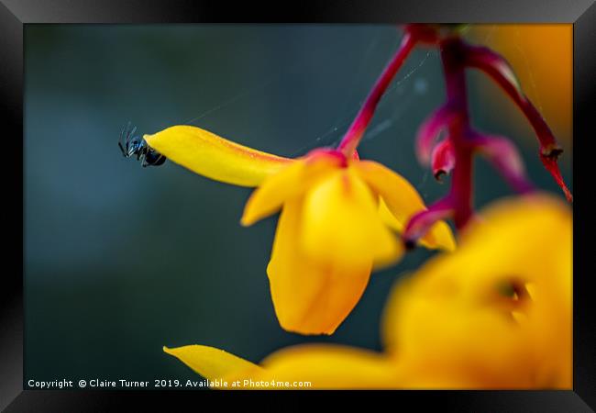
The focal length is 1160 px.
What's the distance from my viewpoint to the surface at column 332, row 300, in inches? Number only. 2.2
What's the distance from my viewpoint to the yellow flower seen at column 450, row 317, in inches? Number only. 1.7
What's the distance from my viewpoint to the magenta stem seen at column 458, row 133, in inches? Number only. 1.9
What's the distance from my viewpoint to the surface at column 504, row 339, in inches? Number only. 1.8
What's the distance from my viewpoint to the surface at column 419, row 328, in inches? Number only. 1.7
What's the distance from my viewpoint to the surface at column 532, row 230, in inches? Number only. 1.7
